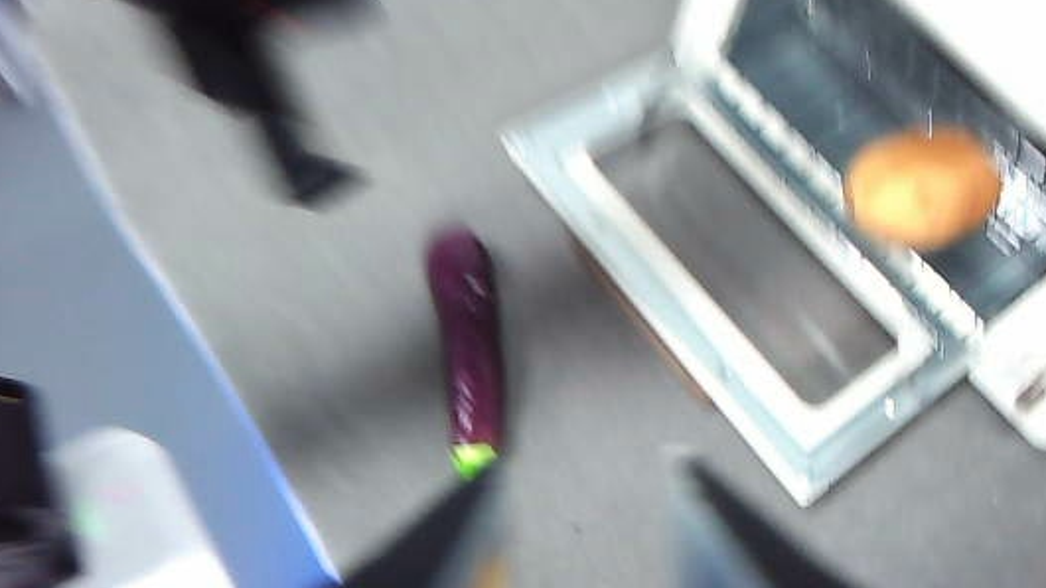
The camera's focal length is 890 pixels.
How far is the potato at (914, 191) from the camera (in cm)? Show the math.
Real size ≈ 8.2 cm
Endpoints: (849, 208), (997, 171)
Size in pixels = √((997 − 849)² + (208 − 171)²) = 153 px
Depth = focal length × real size ÷ size in pixels = 890 × 8.2 ÷ 153 = 47.7 cm
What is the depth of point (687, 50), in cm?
62.9
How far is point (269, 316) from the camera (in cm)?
55.0
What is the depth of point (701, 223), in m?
0.637
